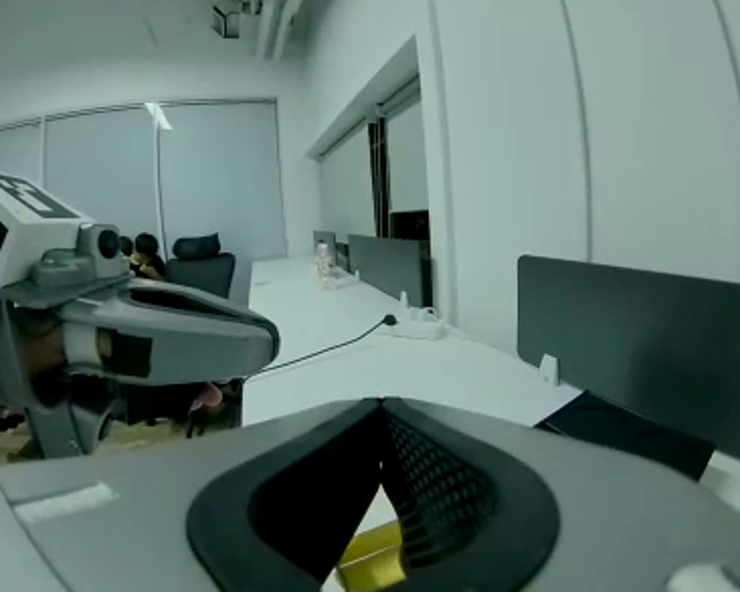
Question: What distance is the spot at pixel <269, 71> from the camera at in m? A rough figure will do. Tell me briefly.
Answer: 2.5 metres, roughly.

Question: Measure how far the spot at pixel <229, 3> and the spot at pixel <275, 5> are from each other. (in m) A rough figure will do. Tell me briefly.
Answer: Close to 0.8 metres.

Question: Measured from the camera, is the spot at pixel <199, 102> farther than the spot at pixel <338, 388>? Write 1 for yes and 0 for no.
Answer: 1

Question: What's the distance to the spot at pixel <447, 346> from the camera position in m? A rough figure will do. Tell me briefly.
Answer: I'd estimate 0.8 metres.

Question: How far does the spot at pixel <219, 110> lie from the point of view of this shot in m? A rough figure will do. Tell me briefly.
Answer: 2.5 metres, roughly.

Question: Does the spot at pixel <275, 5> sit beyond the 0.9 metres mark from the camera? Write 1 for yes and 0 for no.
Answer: 1

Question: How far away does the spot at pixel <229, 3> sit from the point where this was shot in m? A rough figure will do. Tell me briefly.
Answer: The camera is 2.0 metres from the spot at pixel <229, 3>.

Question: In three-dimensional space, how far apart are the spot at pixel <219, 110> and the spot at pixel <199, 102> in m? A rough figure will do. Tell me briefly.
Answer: About 0.2 metres.

